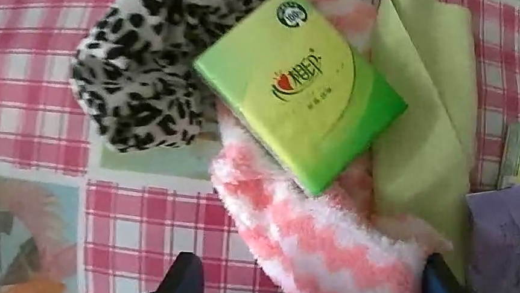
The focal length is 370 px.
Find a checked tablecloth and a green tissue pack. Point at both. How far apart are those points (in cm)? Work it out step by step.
Checked tablecloth: pixel (7, 63), depth ≈ 13.5 cm
Green tissue pack: pixel (303, 87), depth ≈ 12.2 cm
Offset across the image ≈ 15.0 cm
Depth offset = 13.5 − 12.2 = 1.3 cm
Straight-line distance = √(offset across the image² + depth offset²) = √(15.0² + 1.3²) = 15.1 cm
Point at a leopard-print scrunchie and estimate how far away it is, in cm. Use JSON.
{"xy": [152, 51], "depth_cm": 11.3}
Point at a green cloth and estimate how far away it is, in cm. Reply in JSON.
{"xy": [423, 93], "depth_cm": 14.3}
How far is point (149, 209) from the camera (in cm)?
15.1
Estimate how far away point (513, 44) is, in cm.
18.5
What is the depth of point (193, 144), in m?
0.155
